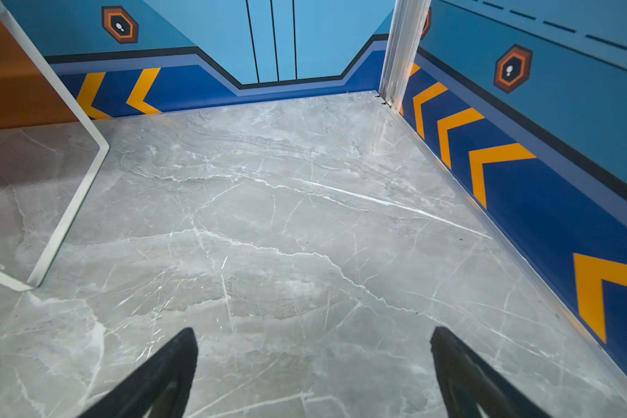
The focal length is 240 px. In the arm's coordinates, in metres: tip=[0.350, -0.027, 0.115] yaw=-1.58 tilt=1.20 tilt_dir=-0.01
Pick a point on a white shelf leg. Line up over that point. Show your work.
White shelf leg: pixel (68, 211)
Where the gripper would land: (311, 381)
Gap right in the image ≈ -0.270 m
Gap up in the image ≈ 0.147 m
Image right, in the arm's axes = (cos(yaw), sin(yaw)) = (cos(-1.58), sin(-1.58)) = (-0.009, -1.000)
Image up, in the arm's axes = (-sin(yaw), cos(yaw)) = (1.000, -0.009)
Move = gap right * image right + gap up * image up = -0.270 * (-0.009, -1.000) + 0.147 * (1.000, -0.009) = (0.149, 0.269) m
Target = tip + move = (0.350, -0.027) + (0.149, 0.269) = (0.499, 0.242) m
Length of the move = sqrt(0.149^2 + 0.269^2) = 0.308 m
Lined up to begin with (within 0.02 m)? 0.308 >= 0.02, so no
